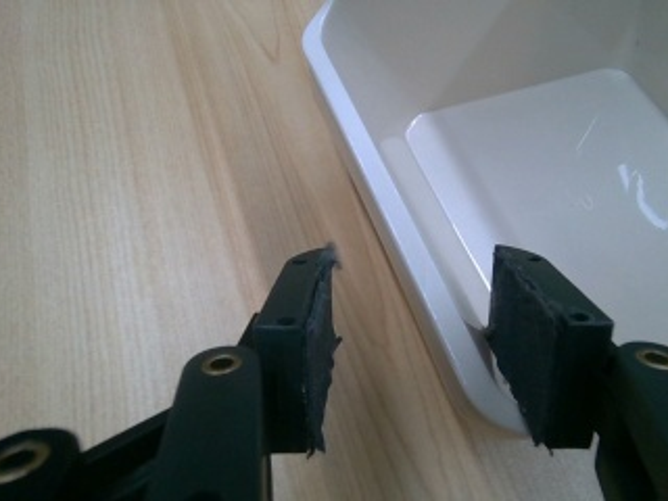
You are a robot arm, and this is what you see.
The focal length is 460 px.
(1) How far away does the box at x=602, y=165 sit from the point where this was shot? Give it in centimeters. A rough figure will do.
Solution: 19 cm.
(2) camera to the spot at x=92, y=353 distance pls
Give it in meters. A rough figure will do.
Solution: 0.15 m.
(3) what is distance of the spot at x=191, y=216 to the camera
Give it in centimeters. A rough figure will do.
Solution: 17 cm.
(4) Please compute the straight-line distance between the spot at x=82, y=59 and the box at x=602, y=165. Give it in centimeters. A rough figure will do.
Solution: 23 cm.
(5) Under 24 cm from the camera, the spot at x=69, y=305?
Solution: Yes.
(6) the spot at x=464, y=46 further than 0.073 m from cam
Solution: Yes.
